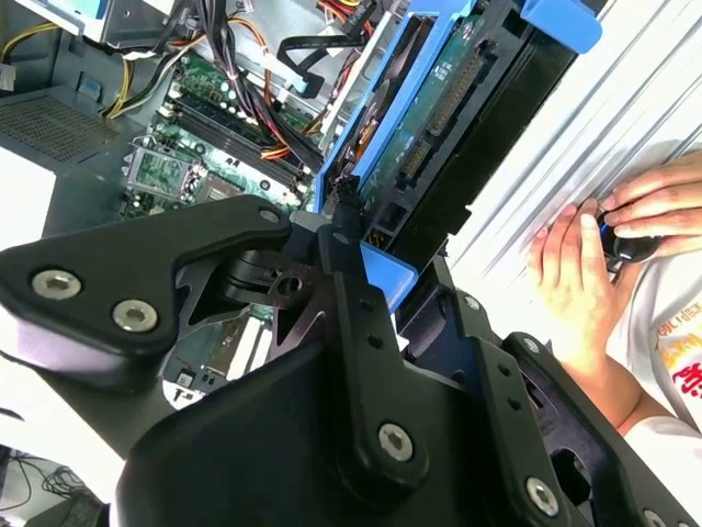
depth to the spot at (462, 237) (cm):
50
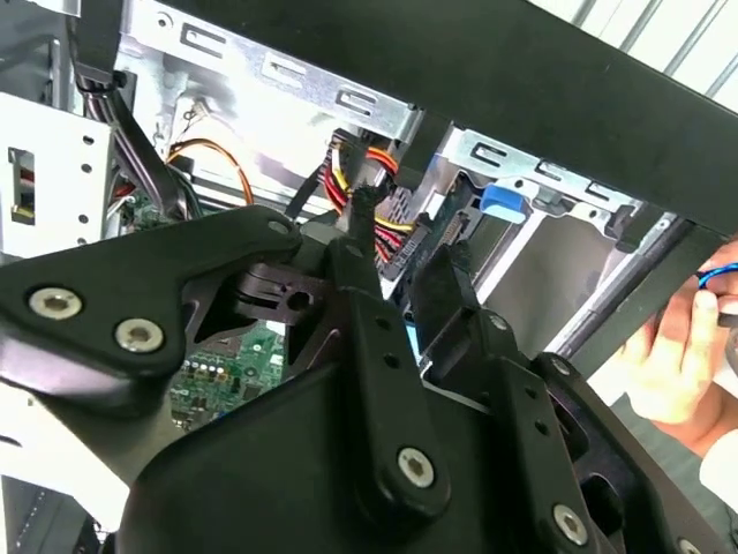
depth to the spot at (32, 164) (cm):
15
